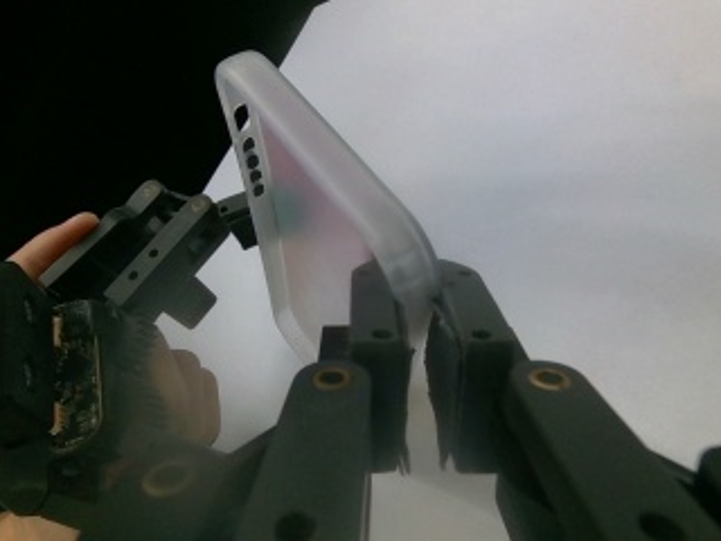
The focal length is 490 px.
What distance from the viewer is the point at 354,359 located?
0.08 metres

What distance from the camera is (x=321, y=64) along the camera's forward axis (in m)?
0.46

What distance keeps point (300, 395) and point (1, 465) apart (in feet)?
0.42

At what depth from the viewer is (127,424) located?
15.4cm

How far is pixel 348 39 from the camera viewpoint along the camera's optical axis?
17.33 inches

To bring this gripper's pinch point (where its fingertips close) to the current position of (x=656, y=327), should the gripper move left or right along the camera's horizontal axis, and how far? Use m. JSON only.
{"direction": "right", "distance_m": 0.095}

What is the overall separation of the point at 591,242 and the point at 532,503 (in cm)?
16.2

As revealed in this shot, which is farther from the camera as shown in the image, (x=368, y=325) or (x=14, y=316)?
(x=14, y=316)

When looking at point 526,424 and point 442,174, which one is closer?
point 526,424

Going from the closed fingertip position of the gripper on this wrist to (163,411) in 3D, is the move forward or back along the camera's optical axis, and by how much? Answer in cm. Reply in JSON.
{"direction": "forward", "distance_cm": 6.5}

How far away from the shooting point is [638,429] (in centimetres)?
16.1

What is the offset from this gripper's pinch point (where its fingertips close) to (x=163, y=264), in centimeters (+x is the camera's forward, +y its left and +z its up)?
(7.5, 8.5, 0.9)

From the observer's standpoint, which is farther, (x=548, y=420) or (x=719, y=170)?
(x=719, y=170)

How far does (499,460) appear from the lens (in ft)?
0.25

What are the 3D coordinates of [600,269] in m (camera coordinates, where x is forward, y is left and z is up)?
(0.194, -0.096, 0.000)

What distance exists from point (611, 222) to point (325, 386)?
17.4cm

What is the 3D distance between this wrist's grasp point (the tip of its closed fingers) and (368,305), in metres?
0.02

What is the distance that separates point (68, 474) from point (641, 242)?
21.3cm

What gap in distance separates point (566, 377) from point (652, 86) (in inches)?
8.01

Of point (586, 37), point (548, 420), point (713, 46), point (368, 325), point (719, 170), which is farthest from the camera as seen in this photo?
point (586, 37)

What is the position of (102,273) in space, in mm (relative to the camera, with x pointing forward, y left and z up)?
(202, 106, -1)

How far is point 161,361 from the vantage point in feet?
0.62

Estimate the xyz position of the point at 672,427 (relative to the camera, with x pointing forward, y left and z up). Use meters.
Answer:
(0.155, -0.101, -0.050)

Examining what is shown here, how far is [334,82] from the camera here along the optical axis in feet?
1.38

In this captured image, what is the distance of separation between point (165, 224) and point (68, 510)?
0.12 m

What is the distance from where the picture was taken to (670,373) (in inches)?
6.39

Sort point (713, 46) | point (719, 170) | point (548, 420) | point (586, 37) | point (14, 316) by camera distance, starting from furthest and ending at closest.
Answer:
point (586, 37)
point (713, 46)
point (719, 170)
point (14, 316)
point (548, 420)
